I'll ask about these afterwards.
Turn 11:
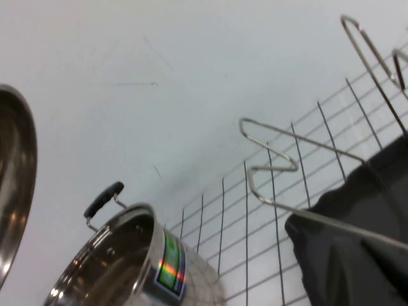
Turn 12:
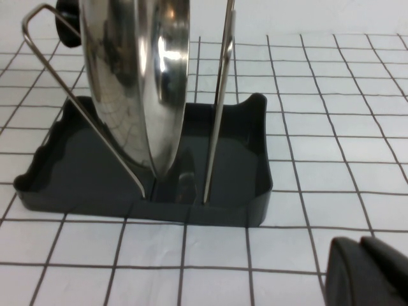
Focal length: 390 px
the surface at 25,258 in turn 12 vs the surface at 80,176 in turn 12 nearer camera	the surface at 25,258 in turn 12
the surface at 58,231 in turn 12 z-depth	13 inches
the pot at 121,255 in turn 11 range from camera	21 inches
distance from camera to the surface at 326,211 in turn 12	14 inches
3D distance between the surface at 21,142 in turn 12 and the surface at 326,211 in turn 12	12 inches
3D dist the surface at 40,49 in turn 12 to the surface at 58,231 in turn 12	13 inches
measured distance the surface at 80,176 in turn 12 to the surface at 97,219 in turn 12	2 inches
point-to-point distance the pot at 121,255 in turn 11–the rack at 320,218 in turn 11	10 inches
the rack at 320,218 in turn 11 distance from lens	17 inches
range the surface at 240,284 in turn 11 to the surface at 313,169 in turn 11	7 inches
